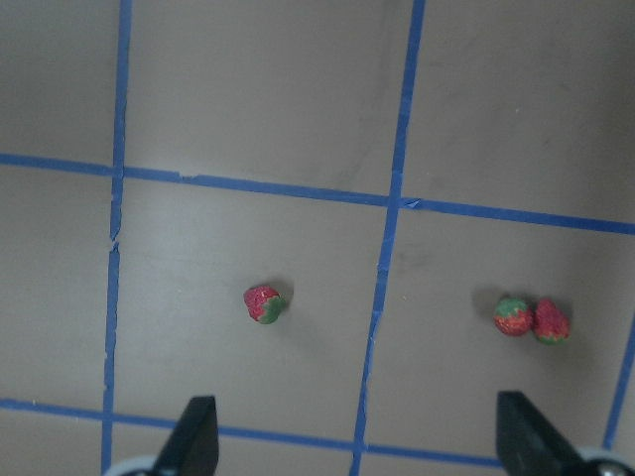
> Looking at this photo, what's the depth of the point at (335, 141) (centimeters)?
Estimated at 39.7 cm.
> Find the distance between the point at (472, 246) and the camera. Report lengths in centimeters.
Estimated at 41.1 cm.
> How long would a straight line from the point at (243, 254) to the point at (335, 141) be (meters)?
About 0.130 m.
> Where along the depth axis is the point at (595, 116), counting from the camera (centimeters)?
Maybe 38.9 cm.
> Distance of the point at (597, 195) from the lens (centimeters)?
Roughly 40.1 cm.
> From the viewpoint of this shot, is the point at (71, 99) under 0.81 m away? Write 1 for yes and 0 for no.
1
